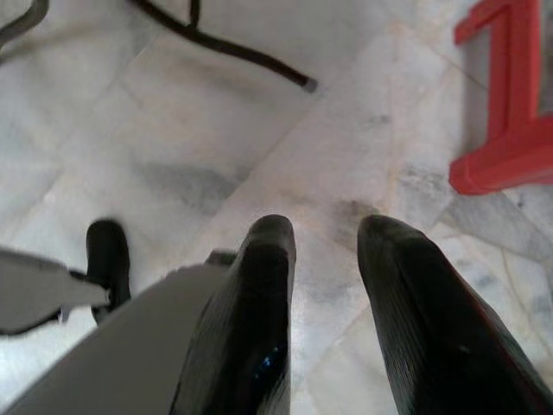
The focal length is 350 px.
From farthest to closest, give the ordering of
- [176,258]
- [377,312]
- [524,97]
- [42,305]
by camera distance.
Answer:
1. [176,258]
2. [524,97]
3. [42,305]
4. [377,312]

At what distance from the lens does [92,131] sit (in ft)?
2.19

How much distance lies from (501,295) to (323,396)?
1.263 feet

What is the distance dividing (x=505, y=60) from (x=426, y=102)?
0.484 ft

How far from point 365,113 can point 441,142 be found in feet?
0.52

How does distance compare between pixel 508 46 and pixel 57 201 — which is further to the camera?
pixel 57 201

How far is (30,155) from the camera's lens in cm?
66.4

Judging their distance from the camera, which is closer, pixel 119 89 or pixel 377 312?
pixel 377 312

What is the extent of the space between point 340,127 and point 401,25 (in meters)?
0.24

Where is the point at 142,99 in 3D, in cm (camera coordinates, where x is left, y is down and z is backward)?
(26.6, -20.4, -67.6)

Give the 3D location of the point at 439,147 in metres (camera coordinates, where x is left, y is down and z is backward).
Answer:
(-0.311, -0.111, -0.674)

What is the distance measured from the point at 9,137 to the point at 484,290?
3.140 ft

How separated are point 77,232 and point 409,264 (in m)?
0.71

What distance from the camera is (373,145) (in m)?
0.67

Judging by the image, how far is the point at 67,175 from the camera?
66.0 centimetres

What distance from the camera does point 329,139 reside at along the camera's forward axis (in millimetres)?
673

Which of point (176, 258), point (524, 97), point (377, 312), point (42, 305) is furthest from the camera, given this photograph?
point (176, 258)

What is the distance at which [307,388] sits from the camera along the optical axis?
641mm

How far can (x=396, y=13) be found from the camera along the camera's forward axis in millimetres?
697

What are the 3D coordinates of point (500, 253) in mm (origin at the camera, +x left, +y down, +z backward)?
(-422, 93, -663)

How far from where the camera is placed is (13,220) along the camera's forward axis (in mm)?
651

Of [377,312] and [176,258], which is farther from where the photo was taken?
[176,258]

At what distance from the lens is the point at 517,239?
668mm
